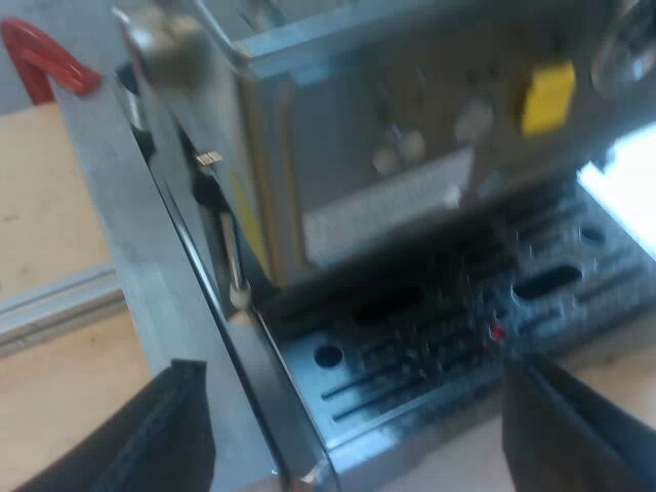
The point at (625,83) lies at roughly 244mm from the camera.
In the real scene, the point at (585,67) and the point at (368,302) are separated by 240mm, point to point.
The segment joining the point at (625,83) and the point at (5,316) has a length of 424mm.
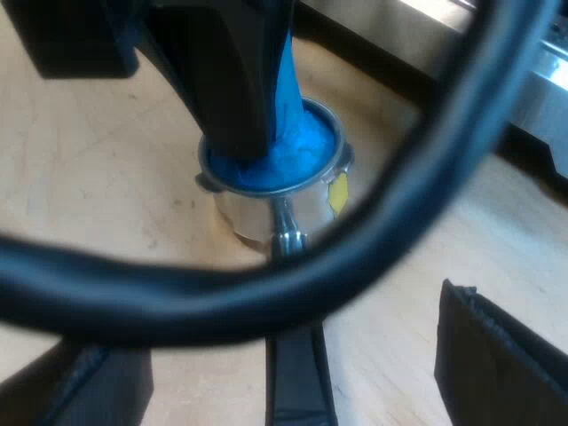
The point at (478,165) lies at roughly 271mm from the camera.
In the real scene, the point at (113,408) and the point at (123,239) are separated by 151mm, point to point.
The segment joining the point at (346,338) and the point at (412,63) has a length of 144mm.
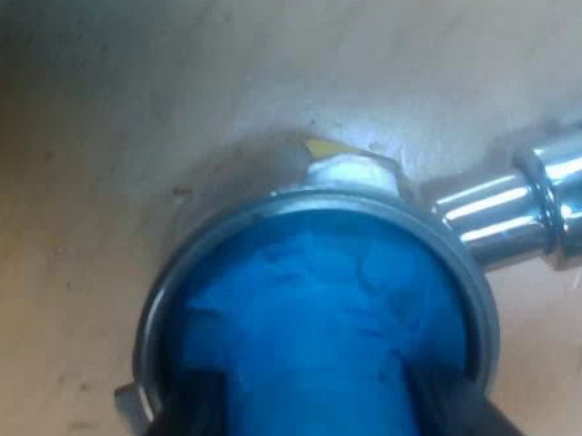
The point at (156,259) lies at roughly 160mm from the camera.
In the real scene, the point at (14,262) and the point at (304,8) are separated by 76mm, point to point.
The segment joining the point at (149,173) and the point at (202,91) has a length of 19mm.
